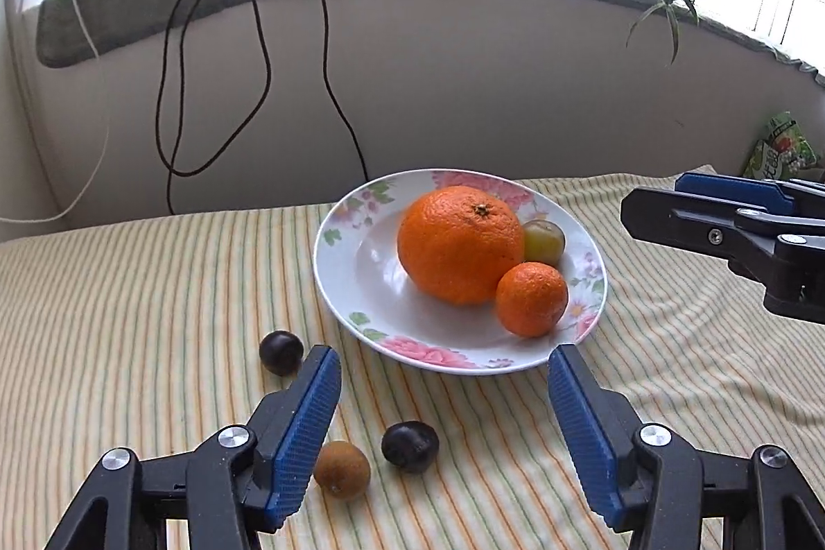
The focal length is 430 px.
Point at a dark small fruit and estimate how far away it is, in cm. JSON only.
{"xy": [412, 447], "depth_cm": 17.2}
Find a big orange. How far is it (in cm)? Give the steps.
Location: (458, 236)
Opposite edges: (436, 296), (483, 192)
Apparent size = √((483 − 436)² + (296 − 192)²) = 114 px
Real size ≈ 6.5 cm
Distance from the camera = focal length × real size / apparent size = 430 × 6.5 / 114 = 24.5 cm
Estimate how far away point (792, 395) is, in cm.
21.6
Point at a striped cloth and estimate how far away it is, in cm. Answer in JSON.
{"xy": [84, 343], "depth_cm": 19.2}
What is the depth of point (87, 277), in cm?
23.0
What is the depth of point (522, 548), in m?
0.150
